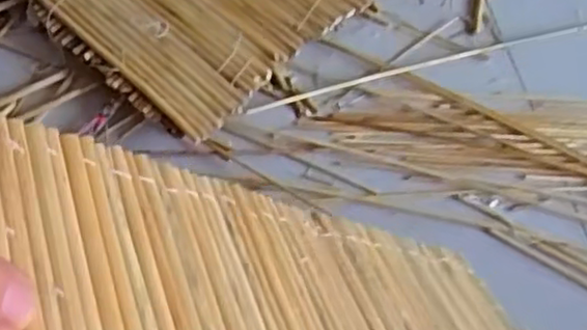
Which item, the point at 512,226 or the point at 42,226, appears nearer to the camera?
the point at 42,226

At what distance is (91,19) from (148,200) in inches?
26.13

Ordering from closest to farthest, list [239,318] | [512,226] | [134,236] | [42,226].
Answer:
[42,226] → [134,236] → [239,318] → [512,226]

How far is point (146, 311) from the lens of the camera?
0.706ft

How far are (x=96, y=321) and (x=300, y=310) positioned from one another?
11.7 cm

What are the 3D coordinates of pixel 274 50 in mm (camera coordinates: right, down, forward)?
(-25, -139, 855)

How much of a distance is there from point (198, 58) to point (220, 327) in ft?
2.05

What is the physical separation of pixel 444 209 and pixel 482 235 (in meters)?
0.05

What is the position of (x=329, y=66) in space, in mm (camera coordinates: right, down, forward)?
(42, -124, 900)

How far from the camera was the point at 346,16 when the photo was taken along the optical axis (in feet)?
2.93

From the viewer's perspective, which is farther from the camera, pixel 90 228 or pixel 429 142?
pixel 429 142

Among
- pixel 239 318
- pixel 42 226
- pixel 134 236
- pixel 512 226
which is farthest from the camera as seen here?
pixel 512 226

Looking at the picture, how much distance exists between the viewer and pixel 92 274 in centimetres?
20.2

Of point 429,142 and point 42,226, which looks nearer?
point 42,226

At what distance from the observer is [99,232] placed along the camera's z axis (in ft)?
0.70

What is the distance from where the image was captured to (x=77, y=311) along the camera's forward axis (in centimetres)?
19.0

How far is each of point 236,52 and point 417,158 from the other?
0.24m

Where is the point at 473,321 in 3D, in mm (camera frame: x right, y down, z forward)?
(101, 90, 453)

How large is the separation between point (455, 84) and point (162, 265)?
0.73 m

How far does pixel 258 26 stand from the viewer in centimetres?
86.6

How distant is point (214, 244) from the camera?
268 millimetres

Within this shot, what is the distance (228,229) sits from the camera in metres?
0.28

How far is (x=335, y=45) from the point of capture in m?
0.93
